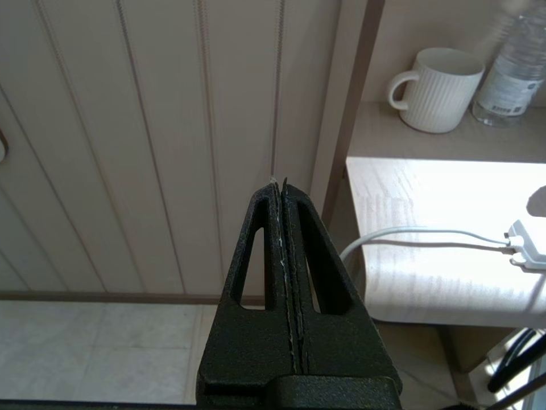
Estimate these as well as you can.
Straight-line distance, pixel <103, 331> to pixel <26, 169>? In centimeters, please. Number only.
Answer: 51.6
Looking at this photo, what's the depth of pixel <26, 169>? In centimeters, please. Number only.
Answer: 70.1
Find the distance between pixel <493, 214> and pixel <42, 96>. In centimeters, please. Number only.
Answer: 68.3
Between pixel <20, 373> and pixel <477, 173>, what's the distance? In centimeters, please. Number only.
Answer: 112.0
How much distance separates the camera from pixel <493, 214>? In centimeters, please. Number only.
Answer: 44.6
Camera distance of pixel <20, 373>? In centimeters, please. Number only.
Answer: 91.6
How far is pixel <103, 331> from me, looking through this camera? In centimeters, please. Number only.
Answer: 99.9
